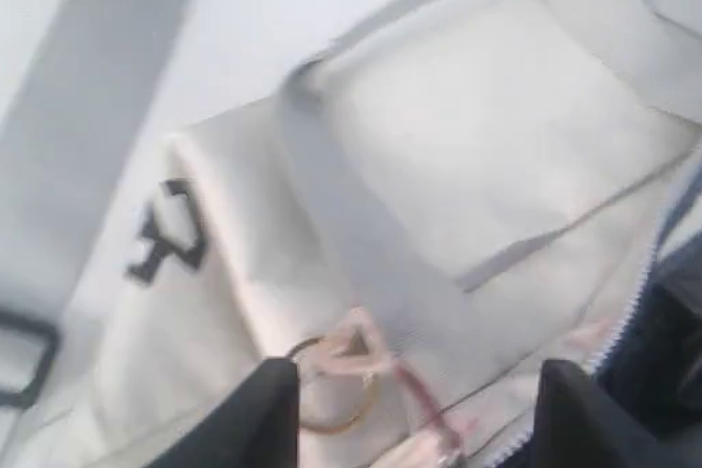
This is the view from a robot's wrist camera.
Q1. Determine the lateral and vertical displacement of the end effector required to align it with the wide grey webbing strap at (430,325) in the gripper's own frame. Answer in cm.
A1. right: 0.4, down: 4.1

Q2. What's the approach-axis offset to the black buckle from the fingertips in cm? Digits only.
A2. 8.5

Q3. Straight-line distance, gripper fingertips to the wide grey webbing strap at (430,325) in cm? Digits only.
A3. 10.7

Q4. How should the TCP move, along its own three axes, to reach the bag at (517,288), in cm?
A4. right: 3.9, down: 4.5, forward: 13.6

